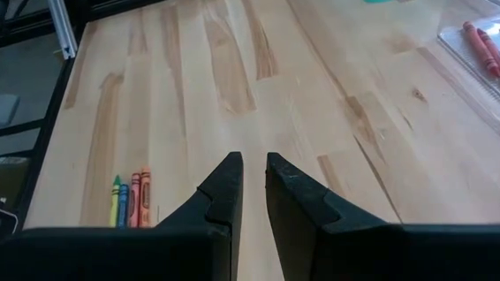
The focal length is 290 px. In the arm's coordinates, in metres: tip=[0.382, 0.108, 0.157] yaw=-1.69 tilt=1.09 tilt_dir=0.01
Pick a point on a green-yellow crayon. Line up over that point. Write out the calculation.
Green-yellow crayon: pixel (116, 180)
Spot straight below the gripper: (292, 273)
Offset right in the image ≈ -0.177 m
Offset up in the image ≈ 0.099 m
Image right, in the arm's axes = (cos(yaw), sin(yaw)) = (cos(-1.69), sin(-1.69)) = (-0.119, -0.993)
Image up, in the arm's axes = (-sin(yaw), cos(yaw)) = (0.993, -0.119)
Move = offset right * image right + offset up * image up = -0.177 * (-0.119, -0.993) + 0.099 * (0.993, -0.119) = (0.119, 0.164) m
Goal = tip + move = (0.382, 0.108) + (0.119, 0.164) = (0.501, 0.272) m
Length of the move = sqrt(0.119^2 + 0.164^2) = 0.203 m
Already lined up (within 0.02 m)? 0.203 >= 0.02, so no
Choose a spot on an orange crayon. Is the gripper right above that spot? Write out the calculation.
Orange crayon: pixel (487, 59)
Spot straight below the gripper: (292, 273)
Offset right in the image ≈ 0.238 m
Offset up in the image ≈ 0.199 m
Image right, in the arm's axes = (cos(yaw), sin(yaw)) = (cos(-1.69), sin(-1.69)) = (-0.119, -0.993)
Image up, in the arm's axes = (-sin(yaw), cos(yaw)) = (0.993, -0.119)
Move = offset right * image right + offset up * image up = 0.238 * (-0.119, -0.993) + 0.199 * (0.993, -0.119) = (0.169, -0.260) m
Goal = tip + move = (0.382, 0.108) + (0.169, -0.260) = (0.551, -0.152) m
Length of the move = sqrt(0.169^2 + (-0.260)^2) = 0.310 m
Lined up (within 0.02 m)? 0.310 >= 0.02, so no
